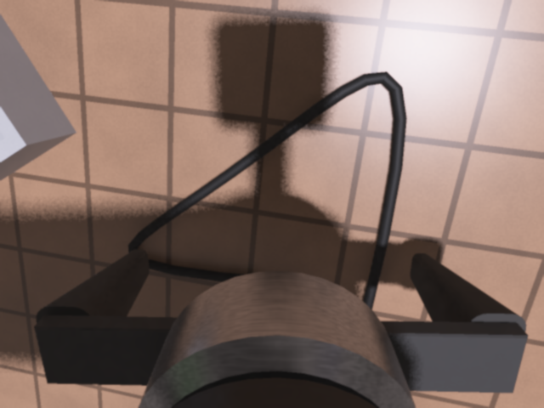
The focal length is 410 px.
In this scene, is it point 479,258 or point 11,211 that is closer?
point 479,258

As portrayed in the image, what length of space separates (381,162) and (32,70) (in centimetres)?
14.6

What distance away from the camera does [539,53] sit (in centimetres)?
13.7

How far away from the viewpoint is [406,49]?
0.14 metres

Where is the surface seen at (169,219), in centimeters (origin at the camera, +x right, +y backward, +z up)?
(-4.4, -17.6, -0.7)

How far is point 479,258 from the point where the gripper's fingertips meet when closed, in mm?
81

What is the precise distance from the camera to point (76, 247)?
0.19m

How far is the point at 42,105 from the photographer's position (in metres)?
0.16

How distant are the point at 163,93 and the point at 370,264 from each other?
0.362ft

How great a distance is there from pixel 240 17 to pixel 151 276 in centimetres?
12.0

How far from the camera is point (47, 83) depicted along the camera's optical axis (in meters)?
0.17

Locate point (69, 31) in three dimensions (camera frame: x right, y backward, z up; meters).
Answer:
(-0.080, -0.161, 0.068)

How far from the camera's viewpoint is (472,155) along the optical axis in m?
0.15

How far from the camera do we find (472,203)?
15.6 centimetres

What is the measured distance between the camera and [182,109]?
16.4 cm

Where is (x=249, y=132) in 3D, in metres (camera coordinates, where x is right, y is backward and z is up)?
(-0.009, -0.162, 0.029)

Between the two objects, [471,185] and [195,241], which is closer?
[471,185]

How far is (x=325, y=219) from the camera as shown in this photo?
0.553 ft

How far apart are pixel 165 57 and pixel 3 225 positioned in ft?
0.39

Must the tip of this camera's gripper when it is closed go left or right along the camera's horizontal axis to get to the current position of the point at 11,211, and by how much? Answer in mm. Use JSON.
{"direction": "left", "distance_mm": 127}

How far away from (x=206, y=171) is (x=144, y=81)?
0.04 m

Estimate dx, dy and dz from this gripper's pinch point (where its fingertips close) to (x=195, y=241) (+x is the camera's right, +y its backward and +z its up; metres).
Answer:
(-0.037, -0.027, 0.006)

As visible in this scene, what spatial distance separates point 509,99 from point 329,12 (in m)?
0.07
